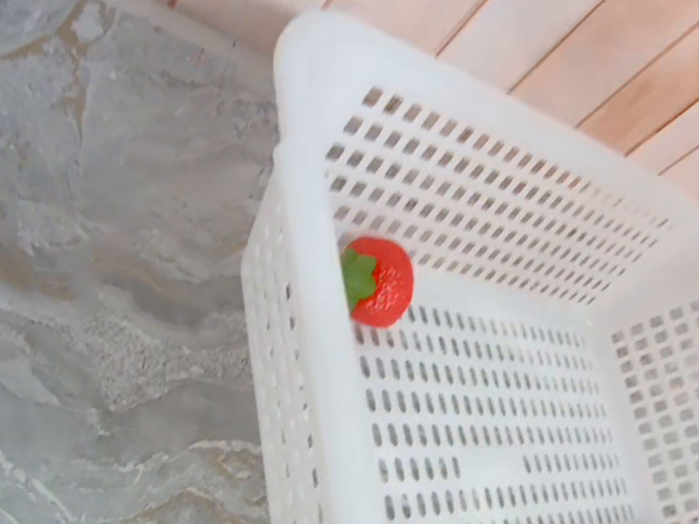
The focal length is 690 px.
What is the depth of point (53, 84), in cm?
27.8
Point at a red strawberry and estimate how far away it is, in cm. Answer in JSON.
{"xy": [376, 270], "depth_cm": 30.6}
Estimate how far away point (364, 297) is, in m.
0.303
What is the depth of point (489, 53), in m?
0.436
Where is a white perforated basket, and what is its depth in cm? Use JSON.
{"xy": [527, 433], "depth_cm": 39.6}
